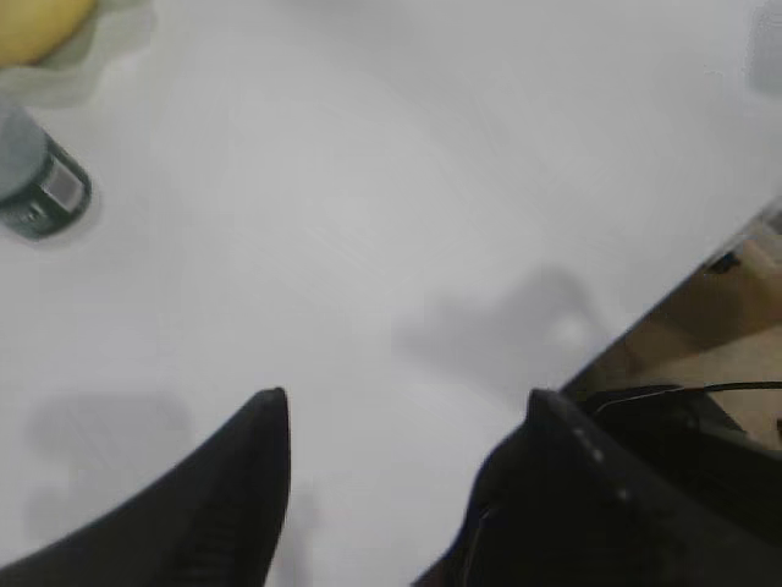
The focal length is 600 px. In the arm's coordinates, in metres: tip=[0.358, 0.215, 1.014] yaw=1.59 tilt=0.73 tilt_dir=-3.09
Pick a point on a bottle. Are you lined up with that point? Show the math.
Bottle: at (44, 186)
Where the gripper would land if lowered vertically: (408, 477)
Gap right in the image ≈ -0.206 m
Gap up in the image ≈ 0.154 m
Image right, in the arm's axes = (cos(yaw), sin(yaw)) = (cos(1.59), sin(1.59)) = (-0.019, 1.000)
Image up, in the arm's axes = (-sin(yaw), cos(yaw)) = (-1.000, -0.019)
Move = gap right × image right + gap up × image up = -0.206 × (-0.019, 1.000) + 0.154 × (-1.000, -0.019) = (-0.150, -0.209) m
New position = tip + move = (0.358, 0.215) + (-0.150, -0.209) = (0.208, 0.006) m
Length of the move = √((-0.150)² + (-0.209)²) = 0.257 m
Lined up (within 0.02 m)? 0.257 ≥ 0.02, so no
